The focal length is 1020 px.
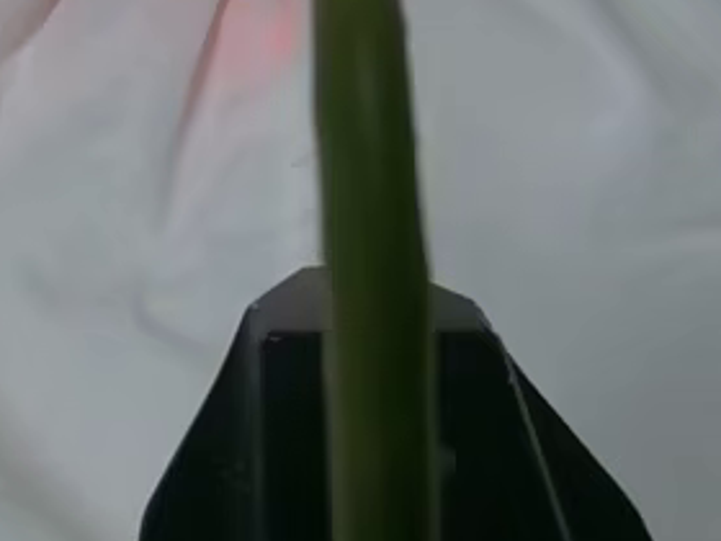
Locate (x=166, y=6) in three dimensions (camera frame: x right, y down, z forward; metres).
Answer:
(-0.047, -0.063, 0.238)

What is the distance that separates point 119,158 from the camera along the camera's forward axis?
220 millimetres

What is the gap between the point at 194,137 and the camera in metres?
0.220

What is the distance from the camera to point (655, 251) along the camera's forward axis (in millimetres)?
193

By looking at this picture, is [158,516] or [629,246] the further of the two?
[629,246]

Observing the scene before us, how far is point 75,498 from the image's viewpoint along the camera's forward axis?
0.592 feet

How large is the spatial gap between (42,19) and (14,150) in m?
0.038

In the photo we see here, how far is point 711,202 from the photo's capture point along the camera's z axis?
195 mm

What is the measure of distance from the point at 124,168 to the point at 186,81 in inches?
1.00

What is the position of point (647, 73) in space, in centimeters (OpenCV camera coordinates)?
(5.7, -4.0, 21.0)

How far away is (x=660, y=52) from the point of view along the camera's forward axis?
21.2 centimetres

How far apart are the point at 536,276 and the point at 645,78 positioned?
4.9cm

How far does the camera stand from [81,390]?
0.192m

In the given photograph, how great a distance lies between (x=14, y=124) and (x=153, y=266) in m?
0.057

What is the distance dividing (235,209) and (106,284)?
3.1 cm

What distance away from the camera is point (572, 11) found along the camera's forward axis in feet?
0.724

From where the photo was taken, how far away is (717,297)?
0.612 ft

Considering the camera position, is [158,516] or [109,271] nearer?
[158,516]

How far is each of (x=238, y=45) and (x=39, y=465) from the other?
10.4 cm

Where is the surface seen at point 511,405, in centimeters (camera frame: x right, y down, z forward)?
(1.1, 1.0, 7.5)
